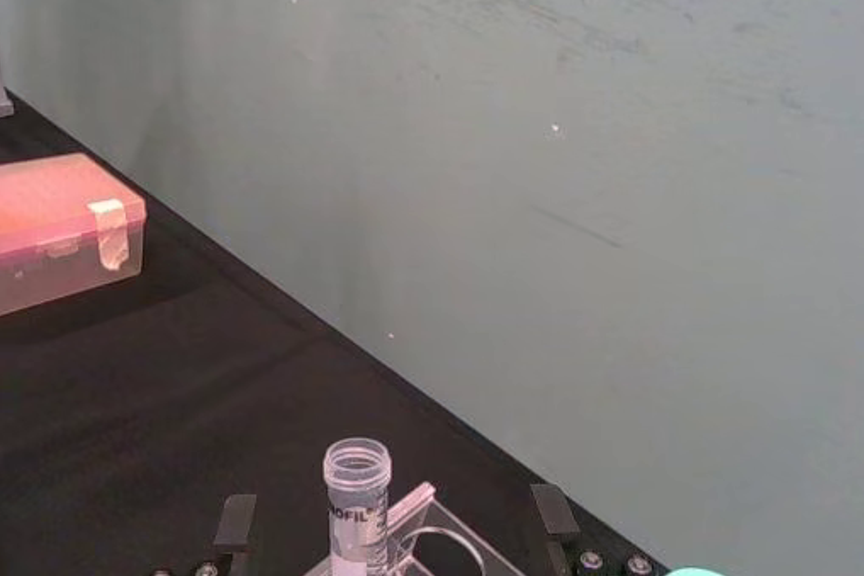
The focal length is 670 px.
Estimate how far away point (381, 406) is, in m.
0.374
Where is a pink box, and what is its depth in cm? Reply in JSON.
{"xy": [11, 238], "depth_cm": 36.2}
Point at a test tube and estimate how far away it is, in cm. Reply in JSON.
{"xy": [357, 463], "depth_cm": 19.1}
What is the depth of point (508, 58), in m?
0.670
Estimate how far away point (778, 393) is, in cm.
59.1
